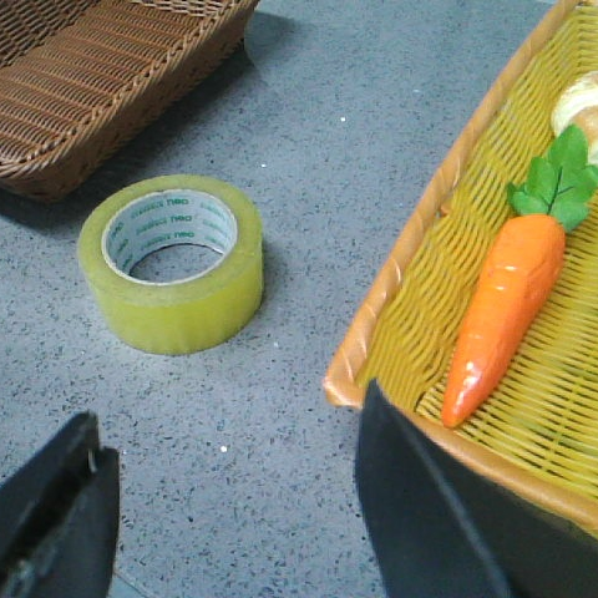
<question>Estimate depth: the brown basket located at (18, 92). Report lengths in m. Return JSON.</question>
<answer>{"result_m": 0.553}</answer>
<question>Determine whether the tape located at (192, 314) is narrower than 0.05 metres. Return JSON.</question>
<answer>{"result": false}</answer>
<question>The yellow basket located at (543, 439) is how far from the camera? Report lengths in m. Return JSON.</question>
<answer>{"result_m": 0.305}</answer>
